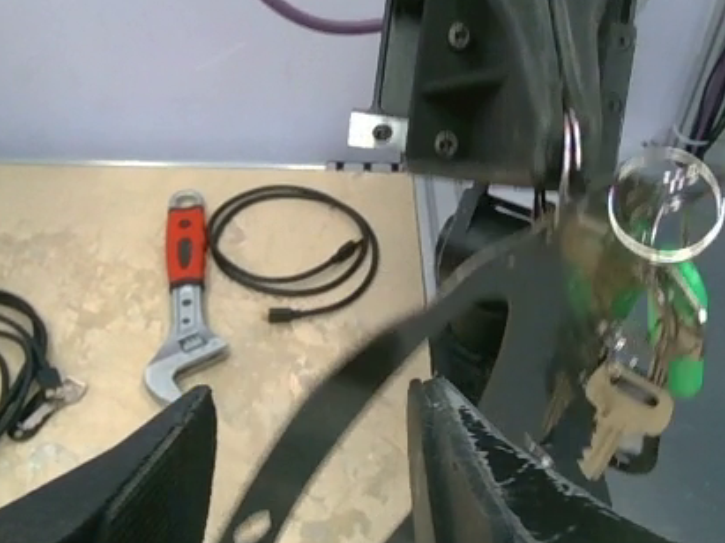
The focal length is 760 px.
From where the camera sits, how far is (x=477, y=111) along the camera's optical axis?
0.20 metres

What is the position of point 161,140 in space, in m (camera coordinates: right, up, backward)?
(-0.220, 0.144, -0.830)

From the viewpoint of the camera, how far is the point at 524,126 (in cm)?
15.1

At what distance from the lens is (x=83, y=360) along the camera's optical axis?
1.953 ft

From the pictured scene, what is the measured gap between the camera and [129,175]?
2.529 feet

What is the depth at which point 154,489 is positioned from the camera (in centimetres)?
9.8

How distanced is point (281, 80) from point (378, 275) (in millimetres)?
247

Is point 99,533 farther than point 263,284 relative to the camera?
No

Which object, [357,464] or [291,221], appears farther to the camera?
[291,221]

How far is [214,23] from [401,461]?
18.01 inches

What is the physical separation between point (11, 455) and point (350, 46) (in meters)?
0.48

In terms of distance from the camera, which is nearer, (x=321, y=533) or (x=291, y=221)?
(x=321, y=533)

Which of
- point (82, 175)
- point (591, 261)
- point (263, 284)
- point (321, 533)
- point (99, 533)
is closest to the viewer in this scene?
point (99, 533)

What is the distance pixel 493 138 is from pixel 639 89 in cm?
68.0

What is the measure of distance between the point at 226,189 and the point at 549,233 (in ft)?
2.11

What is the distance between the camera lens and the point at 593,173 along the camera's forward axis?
0.460ft

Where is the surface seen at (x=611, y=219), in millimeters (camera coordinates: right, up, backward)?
(47, 10, -142)

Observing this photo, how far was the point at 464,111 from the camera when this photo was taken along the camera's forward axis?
0.659 feet

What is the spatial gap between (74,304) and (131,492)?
59.0cm

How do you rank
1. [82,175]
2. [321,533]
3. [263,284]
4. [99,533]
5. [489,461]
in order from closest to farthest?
[99,533]
[489,461]
[321,533]
[263,284]
[82,175]

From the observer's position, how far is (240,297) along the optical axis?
65.0 cm

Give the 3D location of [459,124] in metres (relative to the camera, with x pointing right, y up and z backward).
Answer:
(0.026, 0.039, -0.203)

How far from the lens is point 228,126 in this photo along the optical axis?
0.82 m
